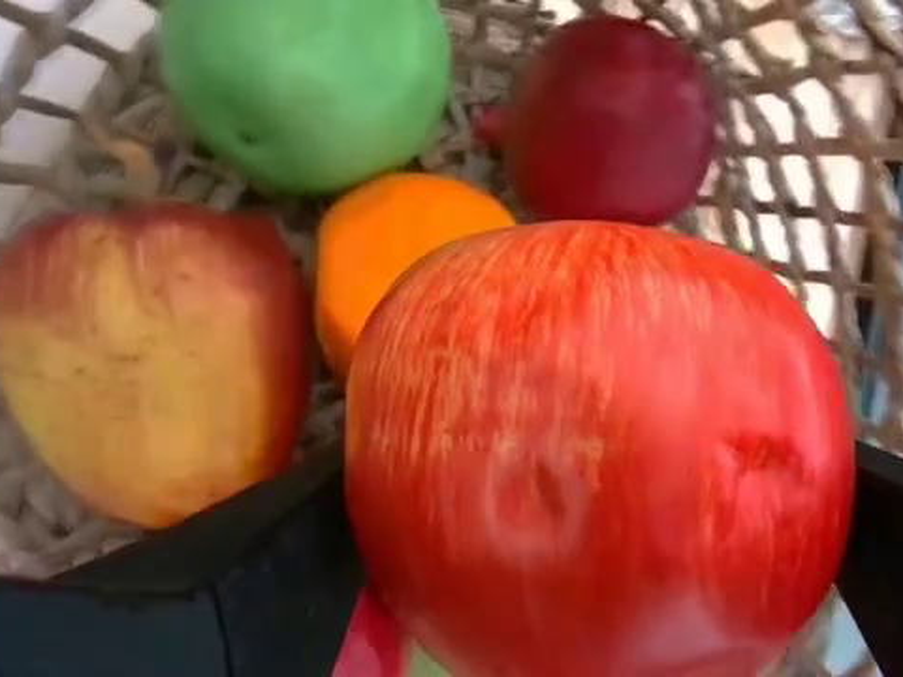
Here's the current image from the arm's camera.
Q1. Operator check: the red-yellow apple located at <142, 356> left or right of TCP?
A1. Left

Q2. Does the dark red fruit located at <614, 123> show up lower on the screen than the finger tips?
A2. No

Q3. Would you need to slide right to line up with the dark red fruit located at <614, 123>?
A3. Yes

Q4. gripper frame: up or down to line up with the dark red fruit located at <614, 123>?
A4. Up

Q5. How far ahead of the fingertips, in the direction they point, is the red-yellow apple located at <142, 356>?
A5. Approximately 3 cm

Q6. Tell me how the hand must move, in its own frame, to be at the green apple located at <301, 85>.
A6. 7 cm left, then 6 cm up, then 8 cm forward

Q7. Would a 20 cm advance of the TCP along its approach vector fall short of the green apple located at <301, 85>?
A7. No

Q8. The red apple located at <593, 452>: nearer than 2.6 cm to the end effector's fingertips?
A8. No

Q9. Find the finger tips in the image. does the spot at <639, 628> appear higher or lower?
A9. Lower

